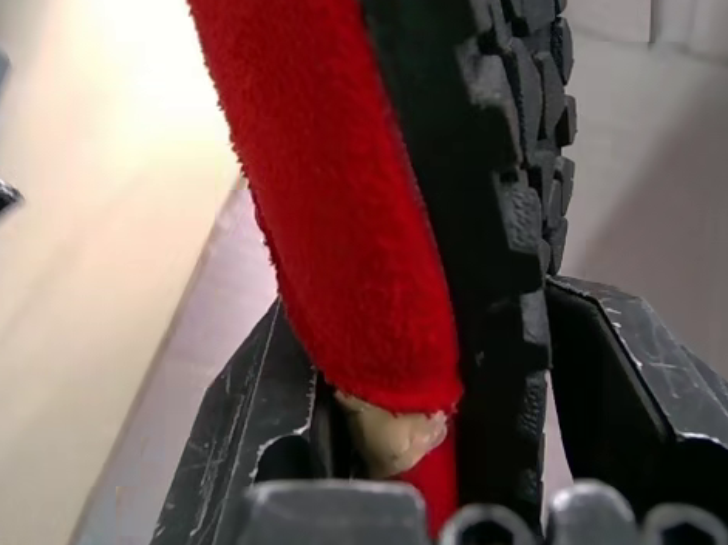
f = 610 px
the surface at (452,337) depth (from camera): 2.4 inches.
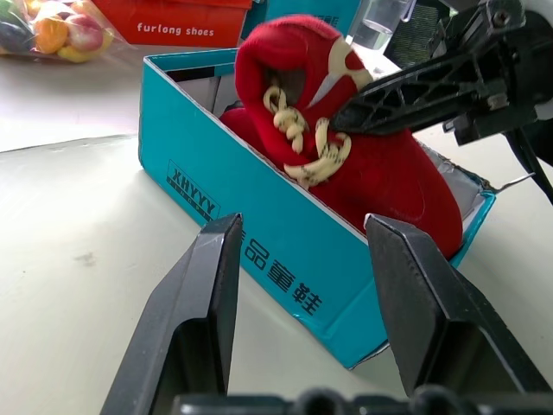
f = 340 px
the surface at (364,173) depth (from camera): 6.8 inches.
